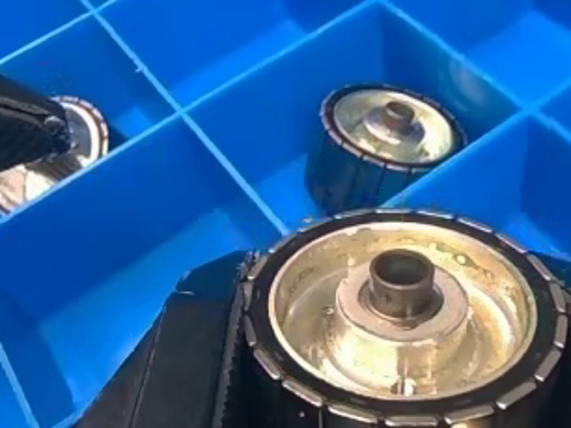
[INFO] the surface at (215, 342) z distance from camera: 74 mm
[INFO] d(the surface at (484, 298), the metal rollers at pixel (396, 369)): 15 mm
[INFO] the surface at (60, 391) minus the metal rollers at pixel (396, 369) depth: 78 mm
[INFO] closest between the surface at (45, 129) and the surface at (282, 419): The surface at (282, 419)
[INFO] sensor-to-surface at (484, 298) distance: 83 mm
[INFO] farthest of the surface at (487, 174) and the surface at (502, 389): The surface at (487, 174)
